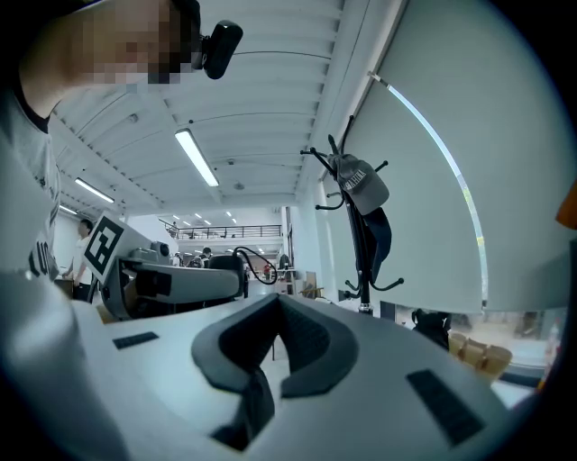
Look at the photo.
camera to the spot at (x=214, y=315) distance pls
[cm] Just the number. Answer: 6.8
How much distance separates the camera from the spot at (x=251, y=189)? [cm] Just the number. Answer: 301.4
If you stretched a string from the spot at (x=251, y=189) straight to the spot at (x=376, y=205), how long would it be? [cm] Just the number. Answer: 296.8
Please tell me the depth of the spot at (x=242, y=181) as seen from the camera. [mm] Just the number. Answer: 2689
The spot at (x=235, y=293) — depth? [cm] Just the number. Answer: 12.4
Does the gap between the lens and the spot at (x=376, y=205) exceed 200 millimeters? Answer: Yes.
